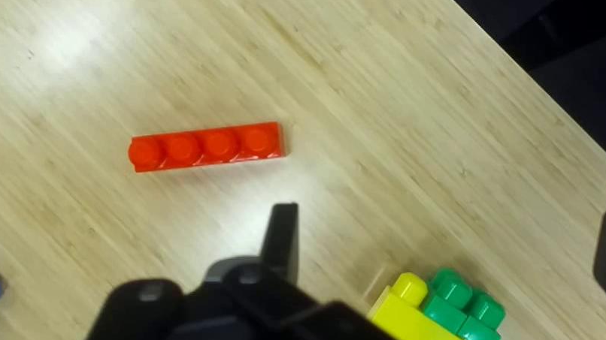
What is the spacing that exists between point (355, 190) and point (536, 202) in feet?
0.543

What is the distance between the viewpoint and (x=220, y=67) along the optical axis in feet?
1.688

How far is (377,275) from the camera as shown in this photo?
0.503 m

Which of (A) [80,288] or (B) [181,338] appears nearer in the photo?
(B) [181,338]

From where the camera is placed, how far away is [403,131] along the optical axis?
49.7 cm

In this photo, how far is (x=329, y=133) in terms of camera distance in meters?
0.505

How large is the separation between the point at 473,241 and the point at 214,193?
242 mm

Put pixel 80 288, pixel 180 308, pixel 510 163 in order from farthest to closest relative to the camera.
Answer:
1. pixel 80 288
2. pixel 510 163
3. pixel 180 308

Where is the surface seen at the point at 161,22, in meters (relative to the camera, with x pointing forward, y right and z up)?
(0.520, -0.129, 0.137)

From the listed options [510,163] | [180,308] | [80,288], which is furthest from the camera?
[80,288]

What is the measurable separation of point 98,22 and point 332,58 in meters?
0.219

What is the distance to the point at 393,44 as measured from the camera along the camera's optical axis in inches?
19.51

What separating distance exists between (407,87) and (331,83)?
2.71 inches

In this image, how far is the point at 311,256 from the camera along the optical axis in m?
0.510

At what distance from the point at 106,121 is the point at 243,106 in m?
0.129

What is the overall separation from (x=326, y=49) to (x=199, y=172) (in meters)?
0.163

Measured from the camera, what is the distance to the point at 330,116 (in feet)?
1.653

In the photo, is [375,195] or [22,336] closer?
[375,195]

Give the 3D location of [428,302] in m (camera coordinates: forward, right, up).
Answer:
(0.435, 0.100, -0.106)

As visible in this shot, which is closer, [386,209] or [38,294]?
[386,209]

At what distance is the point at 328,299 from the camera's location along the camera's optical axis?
0.509 m

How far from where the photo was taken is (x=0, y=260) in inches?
21.40

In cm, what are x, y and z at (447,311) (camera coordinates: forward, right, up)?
(43.1, 11.5, -11.2)
